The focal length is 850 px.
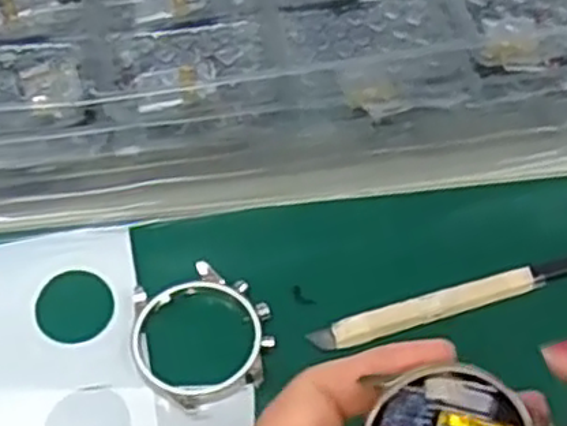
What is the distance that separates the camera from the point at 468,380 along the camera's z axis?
221mm

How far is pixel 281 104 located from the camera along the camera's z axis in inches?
13.30

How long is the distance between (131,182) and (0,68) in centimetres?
6.8

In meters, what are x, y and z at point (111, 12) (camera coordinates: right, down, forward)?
(-0.073, -0.085, 0.368)

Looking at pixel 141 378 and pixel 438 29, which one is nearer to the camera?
pixel 141 378

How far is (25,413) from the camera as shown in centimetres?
29.0

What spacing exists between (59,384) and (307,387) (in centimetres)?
10.9

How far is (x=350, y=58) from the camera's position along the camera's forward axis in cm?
33.9

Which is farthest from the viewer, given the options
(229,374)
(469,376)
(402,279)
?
(402,279)

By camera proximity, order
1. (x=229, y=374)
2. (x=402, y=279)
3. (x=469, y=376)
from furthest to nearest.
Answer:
(x=402, y=279) → (x=229, y=374) → (x=469, y=376)

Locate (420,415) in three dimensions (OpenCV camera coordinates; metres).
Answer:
(0.036, 0.053, 0.221)

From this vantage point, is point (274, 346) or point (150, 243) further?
point (150, 243)

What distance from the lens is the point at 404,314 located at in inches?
11.89

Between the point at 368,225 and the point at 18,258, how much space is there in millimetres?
138

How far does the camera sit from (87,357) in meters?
0.30

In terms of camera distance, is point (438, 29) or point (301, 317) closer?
point (301, 317)

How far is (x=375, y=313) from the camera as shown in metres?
0.30

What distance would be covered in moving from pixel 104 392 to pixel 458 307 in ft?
0.42

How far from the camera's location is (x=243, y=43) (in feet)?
1.14

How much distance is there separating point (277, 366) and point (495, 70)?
0.15m

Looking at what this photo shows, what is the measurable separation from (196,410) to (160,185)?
3.95 inches

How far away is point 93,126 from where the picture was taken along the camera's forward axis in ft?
1.01

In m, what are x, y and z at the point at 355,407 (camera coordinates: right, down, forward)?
(0.019, 0.052, 0.228)
